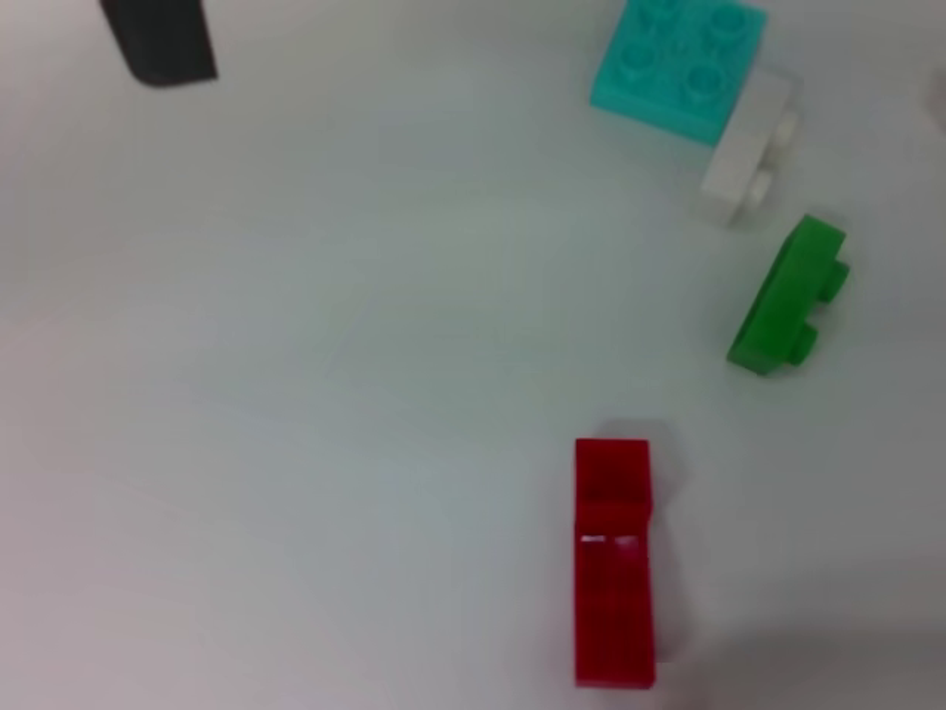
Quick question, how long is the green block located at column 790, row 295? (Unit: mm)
34 mm

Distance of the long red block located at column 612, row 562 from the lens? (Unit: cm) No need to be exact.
18 cm

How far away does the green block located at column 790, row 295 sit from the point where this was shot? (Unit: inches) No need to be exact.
7 in

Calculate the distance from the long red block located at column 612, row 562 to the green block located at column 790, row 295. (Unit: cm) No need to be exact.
7 cm

